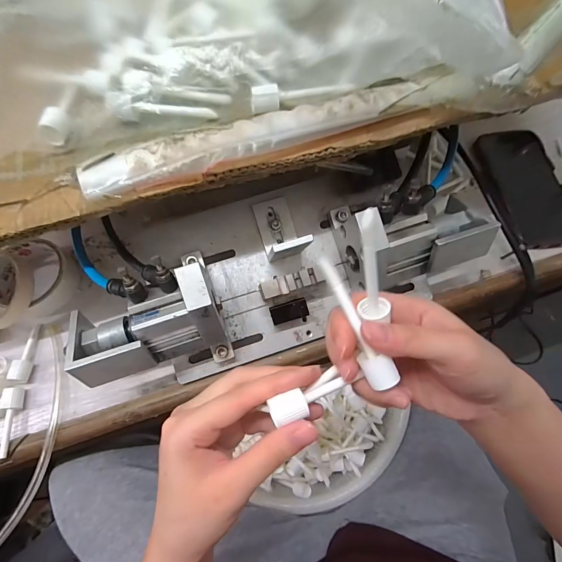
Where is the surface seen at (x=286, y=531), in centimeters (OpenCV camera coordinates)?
(0.7, 30.9, 37.1)

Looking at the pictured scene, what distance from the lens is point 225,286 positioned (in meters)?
0.318

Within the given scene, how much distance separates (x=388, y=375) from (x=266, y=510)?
33.7cm

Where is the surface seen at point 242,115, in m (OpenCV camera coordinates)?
(-0.030, -0.128, 0.251)

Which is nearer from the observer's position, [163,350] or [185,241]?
[163,350]

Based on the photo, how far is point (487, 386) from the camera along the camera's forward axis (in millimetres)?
184

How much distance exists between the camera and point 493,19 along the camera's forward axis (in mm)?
213

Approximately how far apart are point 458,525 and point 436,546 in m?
0.036

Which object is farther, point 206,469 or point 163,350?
point 163,350

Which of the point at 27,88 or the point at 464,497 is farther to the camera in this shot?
the point at 464,497

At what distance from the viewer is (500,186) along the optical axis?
1.353 ft

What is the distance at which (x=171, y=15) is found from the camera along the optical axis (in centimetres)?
27.4

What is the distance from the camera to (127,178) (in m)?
0.219

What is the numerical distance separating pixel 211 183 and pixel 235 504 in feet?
0.682

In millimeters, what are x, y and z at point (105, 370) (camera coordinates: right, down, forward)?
(-145, 74, 250)

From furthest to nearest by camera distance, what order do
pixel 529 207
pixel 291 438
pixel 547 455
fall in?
pixel 529 207 > pixel 547 455 > pixel 291 438

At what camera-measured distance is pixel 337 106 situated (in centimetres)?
23.8

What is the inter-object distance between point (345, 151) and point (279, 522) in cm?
42.8

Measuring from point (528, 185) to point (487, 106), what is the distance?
0.218 meters

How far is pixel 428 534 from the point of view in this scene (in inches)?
14.21

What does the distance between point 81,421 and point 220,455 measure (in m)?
0.204

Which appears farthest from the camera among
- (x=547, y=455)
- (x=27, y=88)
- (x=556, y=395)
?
(x=556, y=395)

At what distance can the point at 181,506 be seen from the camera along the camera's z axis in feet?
0.533
